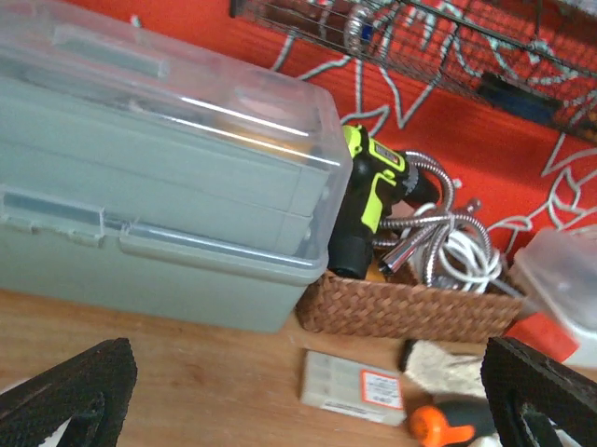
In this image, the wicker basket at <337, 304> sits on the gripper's right.
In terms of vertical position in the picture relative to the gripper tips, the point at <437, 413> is further down.
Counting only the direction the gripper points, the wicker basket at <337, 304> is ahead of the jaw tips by 23 cm.
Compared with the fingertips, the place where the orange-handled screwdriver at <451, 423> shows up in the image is lower.
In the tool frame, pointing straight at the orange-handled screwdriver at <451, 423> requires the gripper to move down.
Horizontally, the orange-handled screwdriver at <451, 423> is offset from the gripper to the right.
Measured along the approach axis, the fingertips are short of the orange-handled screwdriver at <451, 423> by 14 cm.
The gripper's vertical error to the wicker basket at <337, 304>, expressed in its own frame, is 16 cm down.
